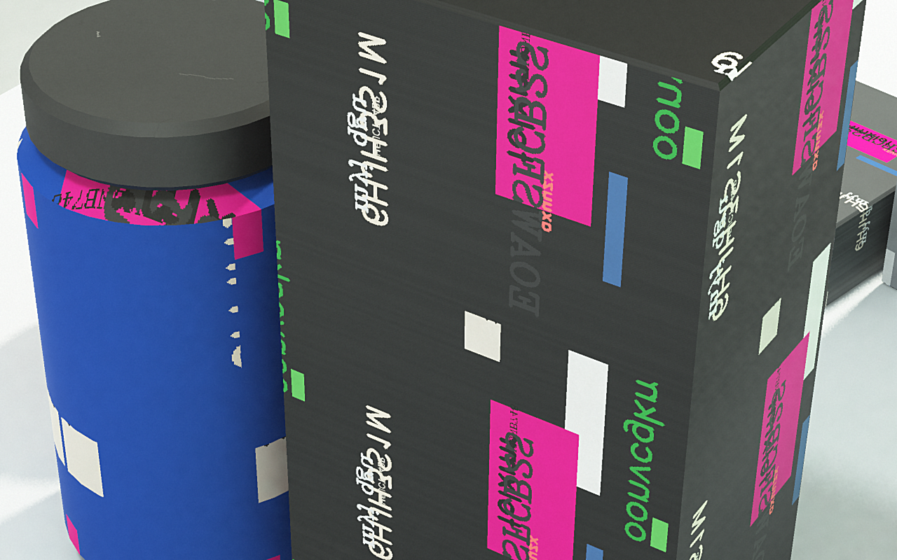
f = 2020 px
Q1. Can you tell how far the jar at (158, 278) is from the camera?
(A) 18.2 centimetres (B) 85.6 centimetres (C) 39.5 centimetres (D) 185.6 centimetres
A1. C

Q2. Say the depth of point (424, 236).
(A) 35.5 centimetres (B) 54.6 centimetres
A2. A

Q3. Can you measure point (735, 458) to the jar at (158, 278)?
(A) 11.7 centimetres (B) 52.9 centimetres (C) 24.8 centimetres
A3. A

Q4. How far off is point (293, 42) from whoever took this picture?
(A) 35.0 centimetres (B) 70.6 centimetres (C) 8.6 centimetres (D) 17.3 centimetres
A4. A

